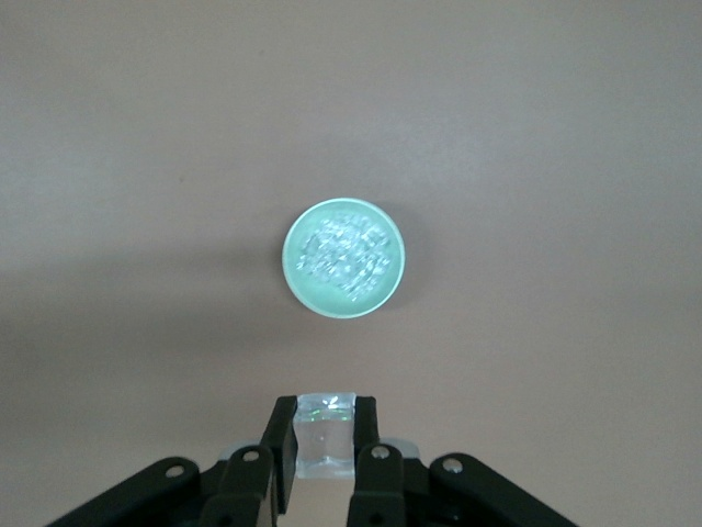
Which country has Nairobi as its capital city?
Nairobi is the capital city of Kenya.

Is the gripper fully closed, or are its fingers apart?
The gripper's fingers are apart, with a clear object between them.

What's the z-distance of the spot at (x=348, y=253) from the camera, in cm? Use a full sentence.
Measured from the camera, the spot at (x=348, y=253) is 49.8 cm away.

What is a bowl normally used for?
Holding food or small items

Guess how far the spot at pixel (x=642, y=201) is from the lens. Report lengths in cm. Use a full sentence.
The spot at pixel (x=642, y=201) is at a depth of 51.3 cm.

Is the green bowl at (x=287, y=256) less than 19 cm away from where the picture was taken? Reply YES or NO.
NO

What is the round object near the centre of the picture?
A pale green bowl containing clear pieces

